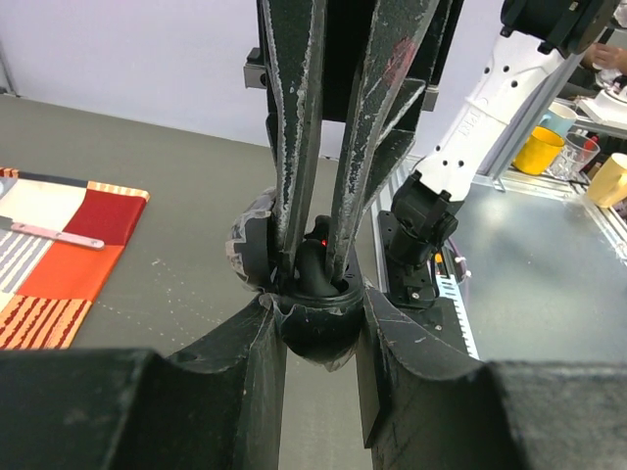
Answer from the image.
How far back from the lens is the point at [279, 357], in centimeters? The depth is 10.6 centimeters.
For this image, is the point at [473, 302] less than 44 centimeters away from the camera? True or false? False
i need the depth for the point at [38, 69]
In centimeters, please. Approximately 71.9 centimeters.
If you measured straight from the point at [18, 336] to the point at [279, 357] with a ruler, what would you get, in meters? I get 0.429 meters.
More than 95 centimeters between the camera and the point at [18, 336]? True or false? False
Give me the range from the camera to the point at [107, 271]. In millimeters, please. Close to 474 millimeters.
